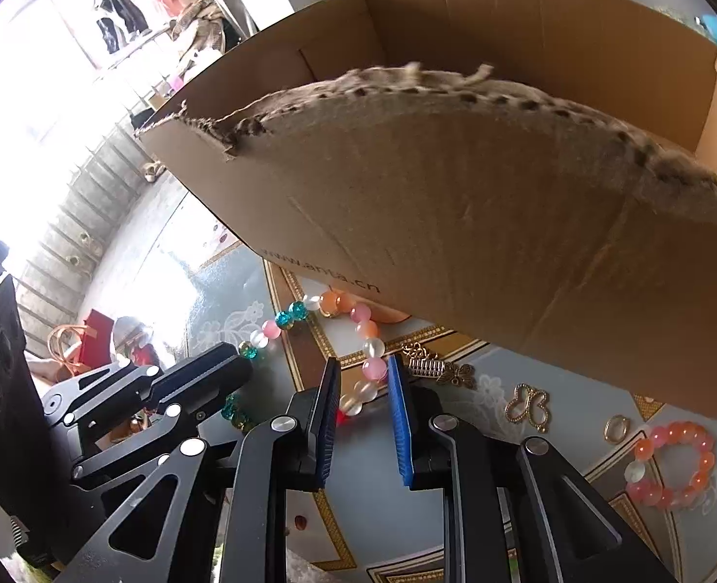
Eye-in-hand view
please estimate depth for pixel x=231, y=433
13.9 centimeters
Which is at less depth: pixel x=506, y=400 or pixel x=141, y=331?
Pixel x=506, y=400
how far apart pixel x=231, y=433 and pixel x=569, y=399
16.3 centimeters
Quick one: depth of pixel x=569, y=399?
9.2 centimeters
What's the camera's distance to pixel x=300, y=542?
9.9 centimeters
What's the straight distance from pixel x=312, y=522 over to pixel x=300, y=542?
1.4 centimeters
